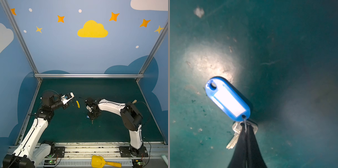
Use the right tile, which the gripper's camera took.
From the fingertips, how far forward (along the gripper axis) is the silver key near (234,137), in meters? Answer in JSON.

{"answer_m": 0.006}

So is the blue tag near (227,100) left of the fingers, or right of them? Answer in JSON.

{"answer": "left"}

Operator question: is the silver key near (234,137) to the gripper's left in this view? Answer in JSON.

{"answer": true}

